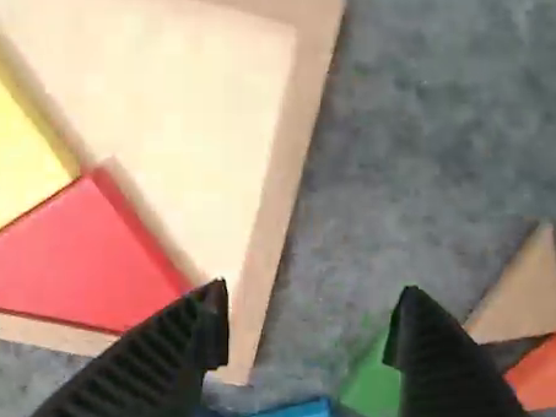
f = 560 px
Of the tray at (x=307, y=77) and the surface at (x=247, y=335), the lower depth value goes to the tray at (x=307, y=77).
